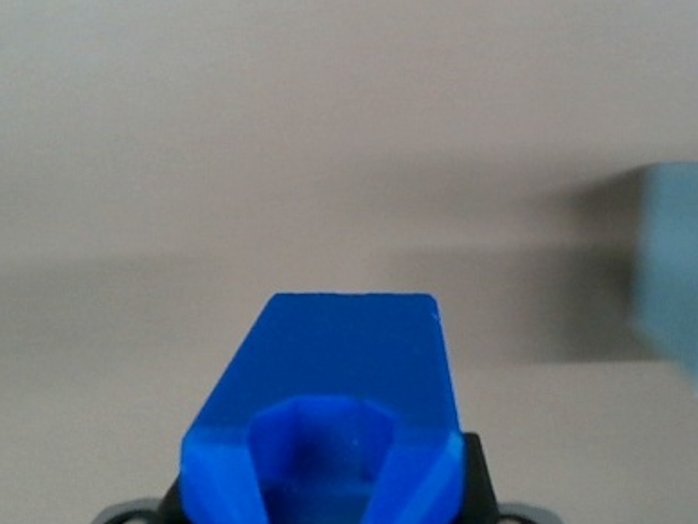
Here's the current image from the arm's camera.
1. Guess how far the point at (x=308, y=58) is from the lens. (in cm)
33.1
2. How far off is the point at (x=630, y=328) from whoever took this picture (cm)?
37.2
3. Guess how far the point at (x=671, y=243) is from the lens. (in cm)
32.3
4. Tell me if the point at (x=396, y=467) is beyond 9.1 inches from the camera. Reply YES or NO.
NO
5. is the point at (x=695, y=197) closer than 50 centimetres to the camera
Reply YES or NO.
YES
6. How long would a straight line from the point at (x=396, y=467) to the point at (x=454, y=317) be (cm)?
26.2
